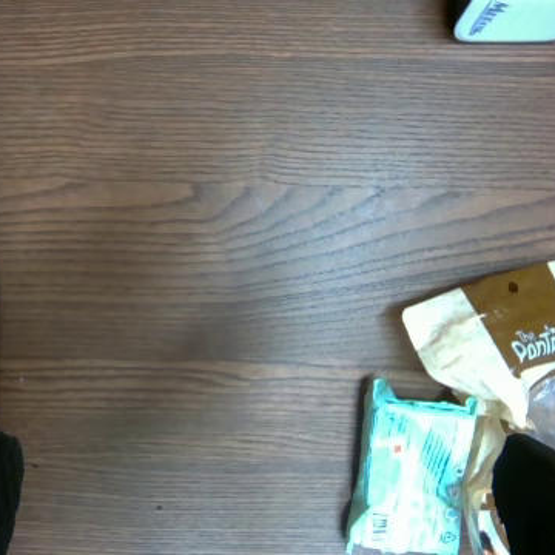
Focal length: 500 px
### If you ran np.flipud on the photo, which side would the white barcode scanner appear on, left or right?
right

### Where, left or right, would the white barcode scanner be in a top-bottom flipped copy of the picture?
right

